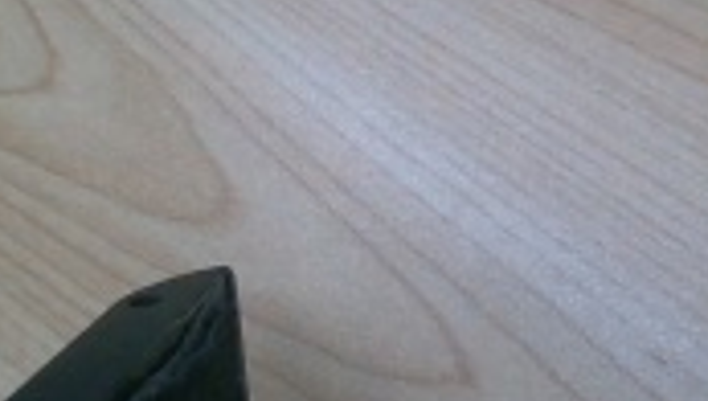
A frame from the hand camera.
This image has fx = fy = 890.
How far is point (x=497, y=165) from where the picture was taken? (Unit: inches) Round it. Say it as you would aloud.
five inches

What's the depth of point (x=628, y=112) in this frame? (Unit: inches) Round it. Say it as you would aloud.
five inches

depth of point (x=636, y=304)
(Unit: inches) Round it. Say it as you would aloud.
five inches

Looking at this photo, what's the depth of point (x=607, y=268)? (Unit: inches) Round it. Say it as you would aloud.
five inches

Is point (x=632, y=304) further back in the scene than point (x=59, y=251)?
no

What depth does the camera see point (x=517, y=296) at? (Unit: inches) Round it. Say it as you would aloud.
five inches

